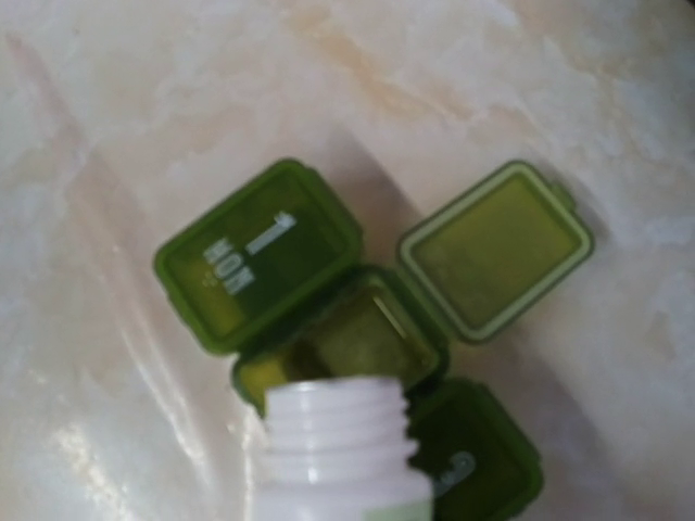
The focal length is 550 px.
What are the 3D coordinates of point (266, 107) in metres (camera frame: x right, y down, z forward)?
(-0.021, -0.042, 0.149)

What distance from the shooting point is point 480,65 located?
14.5 centimetres

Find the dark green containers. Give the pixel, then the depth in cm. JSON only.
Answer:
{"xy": [327, 315], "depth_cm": 12.1}

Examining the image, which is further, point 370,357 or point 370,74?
point 370,74

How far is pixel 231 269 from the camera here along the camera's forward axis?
11.4 centimetres

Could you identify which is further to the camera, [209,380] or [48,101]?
[48,101]

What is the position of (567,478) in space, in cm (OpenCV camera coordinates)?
(5.3, 5.1, 12.0)

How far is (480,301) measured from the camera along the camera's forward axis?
0.377 ft

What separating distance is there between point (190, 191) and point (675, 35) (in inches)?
5.77

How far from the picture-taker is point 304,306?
0.11m

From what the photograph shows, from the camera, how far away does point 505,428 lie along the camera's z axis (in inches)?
3.99

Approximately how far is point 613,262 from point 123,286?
0.13 m

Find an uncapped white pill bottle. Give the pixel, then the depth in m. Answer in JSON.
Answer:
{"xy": [336, 446], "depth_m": 0.079}

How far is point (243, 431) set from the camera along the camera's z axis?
13.1cm

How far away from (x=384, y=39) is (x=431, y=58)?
0.57 inches

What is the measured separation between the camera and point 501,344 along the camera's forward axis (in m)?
0.13

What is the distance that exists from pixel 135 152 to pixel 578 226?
11.9 centimetres

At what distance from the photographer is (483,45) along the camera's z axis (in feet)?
0.48
